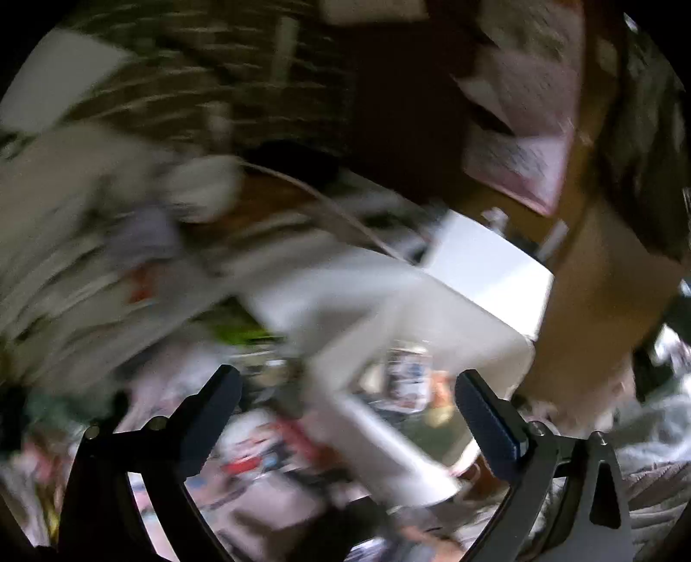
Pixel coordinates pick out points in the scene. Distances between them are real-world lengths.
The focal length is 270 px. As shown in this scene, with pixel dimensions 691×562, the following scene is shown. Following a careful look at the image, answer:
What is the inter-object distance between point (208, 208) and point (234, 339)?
0.598ft

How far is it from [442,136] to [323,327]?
474mm

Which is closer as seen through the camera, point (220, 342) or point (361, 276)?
point (361, 276)

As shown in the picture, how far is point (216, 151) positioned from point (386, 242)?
1.389ft

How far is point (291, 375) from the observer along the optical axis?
0.33 meters

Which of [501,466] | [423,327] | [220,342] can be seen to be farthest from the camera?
[220,342]

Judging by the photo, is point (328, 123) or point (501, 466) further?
point (328, 123)

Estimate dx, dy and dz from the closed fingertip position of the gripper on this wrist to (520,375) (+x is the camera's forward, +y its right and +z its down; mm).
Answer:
(62, 157, 37)

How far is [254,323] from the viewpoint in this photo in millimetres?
372

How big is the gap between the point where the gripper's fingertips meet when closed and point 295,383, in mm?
219

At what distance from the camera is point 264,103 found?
488 millimetres

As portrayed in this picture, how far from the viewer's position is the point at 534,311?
0.22 meters

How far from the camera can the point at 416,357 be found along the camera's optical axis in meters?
0.27

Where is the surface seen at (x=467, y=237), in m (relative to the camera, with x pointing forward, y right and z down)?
(0.243, 0.123, -0.057)

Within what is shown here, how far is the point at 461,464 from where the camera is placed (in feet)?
0.51

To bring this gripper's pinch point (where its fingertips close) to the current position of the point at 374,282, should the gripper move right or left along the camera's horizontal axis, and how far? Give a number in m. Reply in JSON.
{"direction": "right", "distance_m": 0.028}

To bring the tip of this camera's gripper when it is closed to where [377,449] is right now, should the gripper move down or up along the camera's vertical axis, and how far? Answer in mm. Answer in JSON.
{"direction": "down", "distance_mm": 75}

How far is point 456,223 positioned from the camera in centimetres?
24.7

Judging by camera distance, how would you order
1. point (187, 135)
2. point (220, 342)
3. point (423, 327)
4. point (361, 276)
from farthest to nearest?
point (187, 135) > point (220, 342) > point (423, 327) > point (361, 276)

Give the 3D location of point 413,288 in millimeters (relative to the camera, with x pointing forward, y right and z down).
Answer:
(281, 75, -7)

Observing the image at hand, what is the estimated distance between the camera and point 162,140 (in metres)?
0.38

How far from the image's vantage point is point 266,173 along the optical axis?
1.266 ft

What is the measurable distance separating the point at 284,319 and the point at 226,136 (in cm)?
50.1

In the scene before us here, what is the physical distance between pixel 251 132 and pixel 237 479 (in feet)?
2.18

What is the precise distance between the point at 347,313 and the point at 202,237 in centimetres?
20.9

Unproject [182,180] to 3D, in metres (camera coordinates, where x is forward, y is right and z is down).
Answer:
(0.262, -0.200, -0.141)
